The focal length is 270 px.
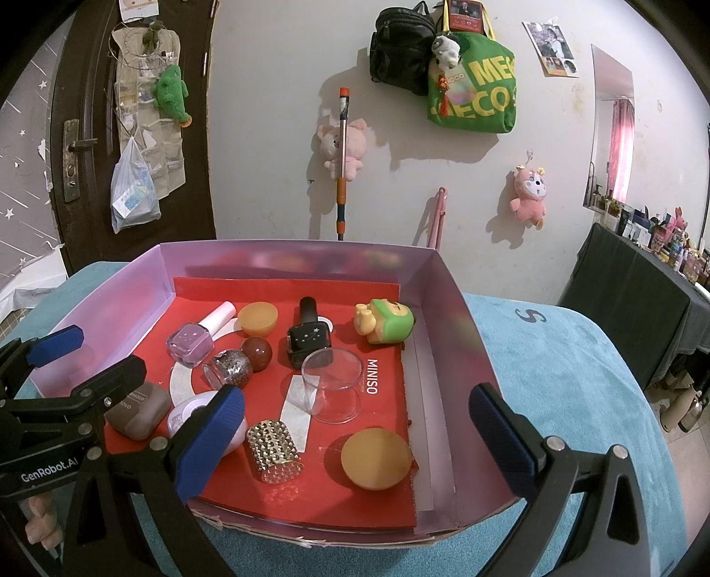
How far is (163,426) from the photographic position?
0.142m

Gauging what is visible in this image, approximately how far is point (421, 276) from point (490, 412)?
0.187 meters

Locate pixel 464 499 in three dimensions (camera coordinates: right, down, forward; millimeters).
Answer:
(58, 103, 112)

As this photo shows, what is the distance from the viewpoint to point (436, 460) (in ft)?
0.471

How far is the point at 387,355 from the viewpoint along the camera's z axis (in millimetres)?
218

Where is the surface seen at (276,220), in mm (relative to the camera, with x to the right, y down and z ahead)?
(-366, -400, 1165)

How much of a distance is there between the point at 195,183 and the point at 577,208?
1.741m

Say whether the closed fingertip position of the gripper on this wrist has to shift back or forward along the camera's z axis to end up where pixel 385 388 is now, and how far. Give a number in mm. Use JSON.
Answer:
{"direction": "forward", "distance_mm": 62}

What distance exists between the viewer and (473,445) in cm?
12.0

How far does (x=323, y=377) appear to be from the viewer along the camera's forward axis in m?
0.156

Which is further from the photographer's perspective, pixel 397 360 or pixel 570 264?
pixel 570 264

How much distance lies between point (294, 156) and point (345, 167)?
0.276 m

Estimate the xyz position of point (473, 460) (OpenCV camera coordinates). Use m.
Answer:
(0.061, 0.079, 0.116)

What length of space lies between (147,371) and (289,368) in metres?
0.134

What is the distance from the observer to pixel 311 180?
1.038m

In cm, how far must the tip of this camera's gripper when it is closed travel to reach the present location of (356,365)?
3.8

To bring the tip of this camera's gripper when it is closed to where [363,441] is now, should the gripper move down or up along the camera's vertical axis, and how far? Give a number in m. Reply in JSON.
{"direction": "down", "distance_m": 0.037}

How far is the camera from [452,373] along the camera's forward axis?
16.9cm

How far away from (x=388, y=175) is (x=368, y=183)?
88 millimetres

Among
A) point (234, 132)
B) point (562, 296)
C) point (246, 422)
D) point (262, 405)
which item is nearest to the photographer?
point (246, 422)

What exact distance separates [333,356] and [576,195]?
1301 mm

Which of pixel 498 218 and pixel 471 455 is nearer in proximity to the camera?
pixel 471 455

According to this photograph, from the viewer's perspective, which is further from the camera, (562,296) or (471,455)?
(562,296)

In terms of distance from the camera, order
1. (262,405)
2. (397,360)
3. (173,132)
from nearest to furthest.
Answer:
1. (262,405)
2. (397,360)
3. (173,132)

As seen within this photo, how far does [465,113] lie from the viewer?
2.204ft

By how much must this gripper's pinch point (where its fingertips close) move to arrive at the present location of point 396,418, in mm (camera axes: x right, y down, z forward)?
(26, 37, 40)

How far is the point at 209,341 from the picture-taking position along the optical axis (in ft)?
0.688
